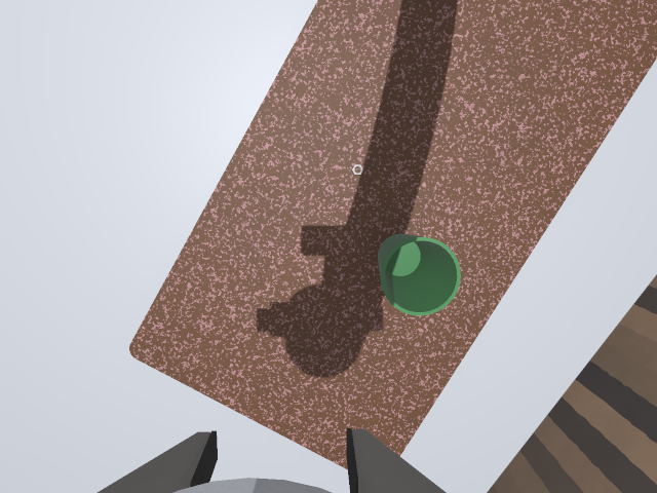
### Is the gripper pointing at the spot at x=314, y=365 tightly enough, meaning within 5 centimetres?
No

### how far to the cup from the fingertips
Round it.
Around 36 centimetres, I'd say.

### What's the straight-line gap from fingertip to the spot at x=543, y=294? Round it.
The fingertips are 44 centimetres from the spot at x=543, y=294.

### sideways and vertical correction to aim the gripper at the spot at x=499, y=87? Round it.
Go 19 centimetres right and 16 centimetres up.

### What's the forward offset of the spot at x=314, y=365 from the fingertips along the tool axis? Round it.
36 centimetres ahead.

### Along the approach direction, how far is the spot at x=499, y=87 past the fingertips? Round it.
About 36 centimetres along the axis.

